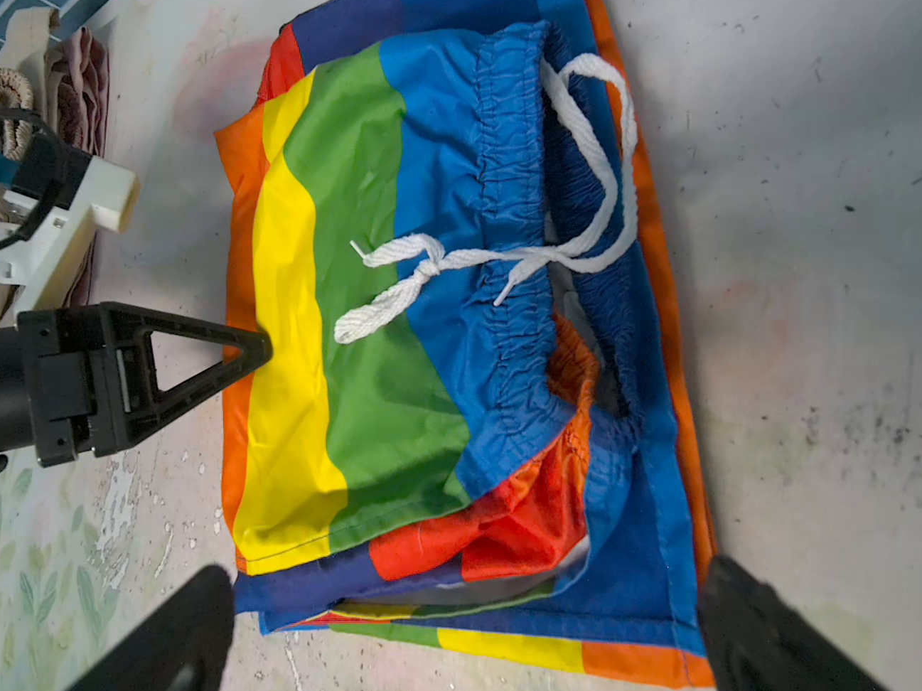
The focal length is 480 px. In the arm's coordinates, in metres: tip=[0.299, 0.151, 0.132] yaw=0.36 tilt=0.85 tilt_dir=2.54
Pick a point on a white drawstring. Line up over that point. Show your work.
White drawstring: at (364, 319)
Where the gripper would land: (593, 506)
Offset right in the image ≈ -0.077 m
Offset up in the image ≈ 0.064 m
Image right, in the arm's axes = (cos(yaw), sin(yaw)) = (cos(0.36), sin(0.36)) = (0.936, 0.352)
Image up, in the arm's axes = (-sin(yaw), cos(yaw)) = (-0.352, 0.936)
Move = offset right * image right + offset up * image up = -0.077 * (0.936, 0.352) + 0.064 * (-0.352, 0.936) = (-0.095, 0.033) m
New position = tip + move = (0.299, 0.151) + (-0.095, 0.033) = (0.204, 0.184) m
Distance to move = sqrt((-0.095)^2 + 0.033^2) = 0.101 m
Lined up already (within 0.02 m)? 0.101 >= 0.02, so no
